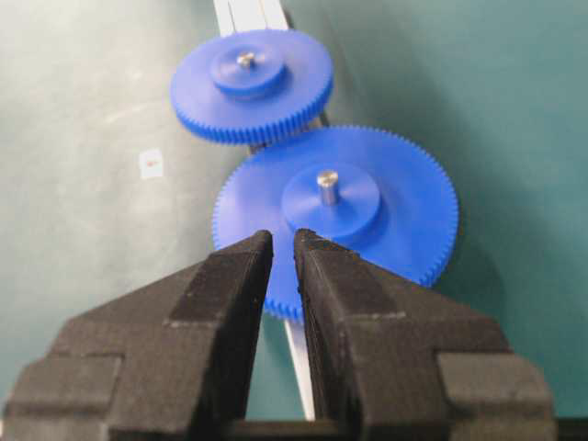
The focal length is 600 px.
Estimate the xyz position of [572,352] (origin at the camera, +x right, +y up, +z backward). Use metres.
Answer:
(0.161, -0.070, -0.339)

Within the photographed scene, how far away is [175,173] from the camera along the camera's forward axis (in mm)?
472

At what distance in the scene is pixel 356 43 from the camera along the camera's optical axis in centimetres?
53.8

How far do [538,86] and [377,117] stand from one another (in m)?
0.13

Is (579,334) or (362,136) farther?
(362,136)

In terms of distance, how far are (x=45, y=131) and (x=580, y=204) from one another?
435 millimetres

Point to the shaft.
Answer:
(245, 60)

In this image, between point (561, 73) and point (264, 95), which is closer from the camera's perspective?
point (264, 95)

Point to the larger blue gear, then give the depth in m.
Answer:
[404, 211], 0.353 m

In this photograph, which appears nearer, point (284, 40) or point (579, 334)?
point (579, 334)

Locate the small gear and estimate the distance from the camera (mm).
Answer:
(250, 83), 408 mm

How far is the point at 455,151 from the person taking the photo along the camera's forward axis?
44.4cm

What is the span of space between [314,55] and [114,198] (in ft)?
0.62

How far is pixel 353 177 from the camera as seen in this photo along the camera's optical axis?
1.184ft

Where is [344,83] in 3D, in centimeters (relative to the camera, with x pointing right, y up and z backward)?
(4.6, 12.4, -50.8)

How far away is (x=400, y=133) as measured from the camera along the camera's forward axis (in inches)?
18.24

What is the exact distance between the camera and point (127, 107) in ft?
1.74

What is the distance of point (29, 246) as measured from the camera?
0.45m

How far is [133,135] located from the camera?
507 mm

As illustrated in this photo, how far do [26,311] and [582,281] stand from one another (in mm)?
365
